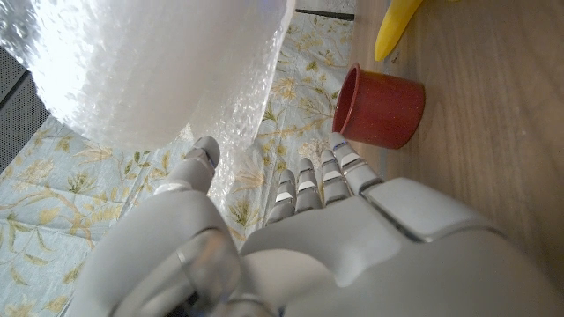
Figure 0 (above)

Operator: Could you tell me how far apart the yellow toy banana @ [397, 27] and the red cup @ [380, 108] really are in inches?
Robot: 6.7
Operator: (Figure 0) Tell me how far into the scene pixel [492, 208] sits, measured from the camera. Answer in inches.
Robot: 5.0
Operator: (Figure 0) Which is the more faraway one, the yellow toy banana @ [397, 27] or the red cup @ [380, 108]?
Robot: yellow toy banana
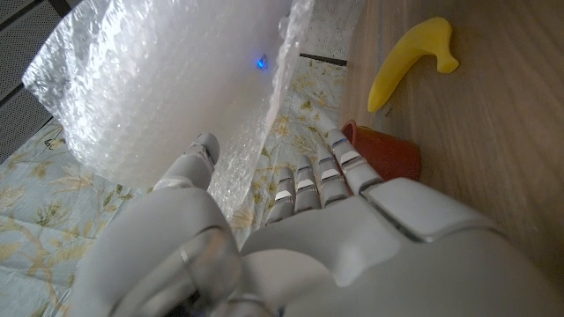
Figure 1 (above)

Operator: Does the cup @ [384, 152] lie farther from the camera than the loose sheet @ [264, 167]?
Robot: Nope
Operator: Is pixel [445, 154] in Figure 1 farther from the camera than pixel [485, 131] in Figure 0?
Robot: Yep
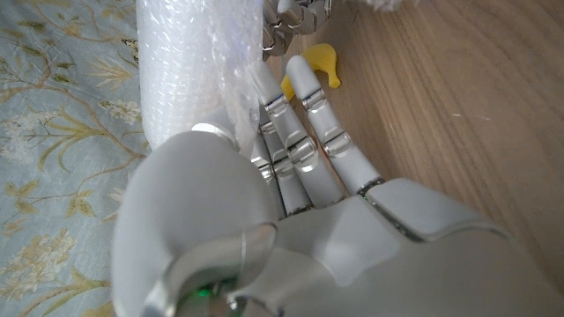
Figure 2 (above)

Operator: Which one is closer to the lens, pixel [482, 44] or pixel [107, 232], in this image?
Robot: pixel [482, 44]
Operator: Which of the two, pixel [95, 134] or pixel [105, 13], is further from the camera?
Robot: pixel [105, 13]
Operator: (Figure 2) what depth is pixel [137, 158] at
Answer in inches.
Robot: 18.4
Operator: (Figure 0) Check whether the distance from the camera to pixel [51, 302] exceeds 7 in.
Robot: Yep
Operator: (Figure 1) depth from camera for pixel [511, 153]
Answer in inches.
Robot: 5.2
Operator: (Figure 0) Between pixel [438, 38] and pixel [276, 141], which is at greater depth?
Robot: pixel [276, 141]
